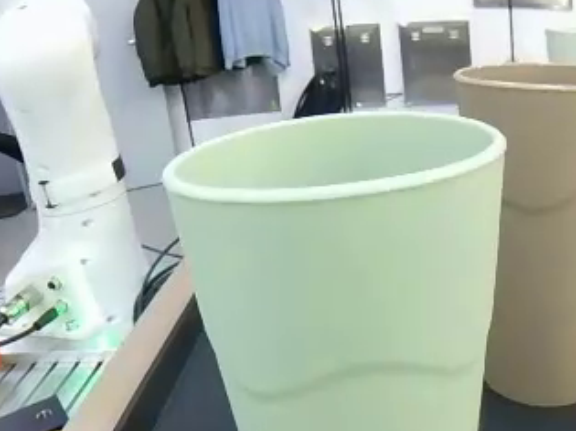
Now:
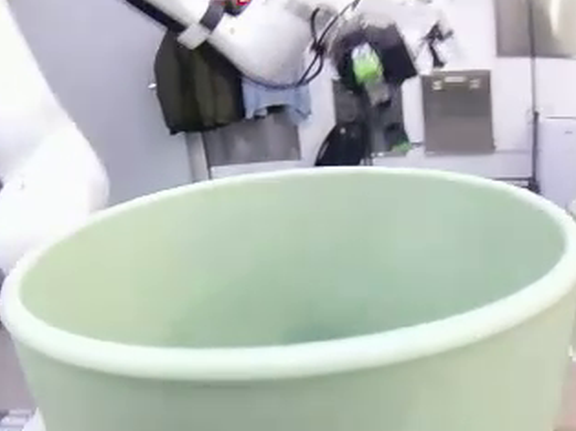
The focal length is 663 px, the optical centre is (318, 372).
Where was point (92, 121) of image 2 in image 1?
hidden
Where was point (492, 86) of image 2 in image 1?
[471, 37]
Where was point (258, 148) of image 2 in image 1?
[237, 101]
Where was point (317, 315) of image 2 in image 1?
out of view
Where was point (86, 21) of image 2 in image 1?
out of view
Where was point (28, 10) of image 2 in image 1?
out of view
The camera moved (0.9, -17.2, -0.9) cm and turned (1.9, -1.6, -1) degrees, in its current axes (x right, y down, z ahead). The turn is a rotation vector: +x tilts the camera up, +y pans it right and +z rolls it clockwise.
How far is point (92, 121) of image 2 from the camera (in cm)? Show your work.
Match in image 1: hidden, so can't triangulate
Depth by eye ≈ 384.9 cm
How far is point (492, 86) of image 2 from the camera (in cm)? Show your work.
Match in image 1: (471, 37)
Lens distortion: too large to triangulate
Depth by eye ≈ 352.1 cm
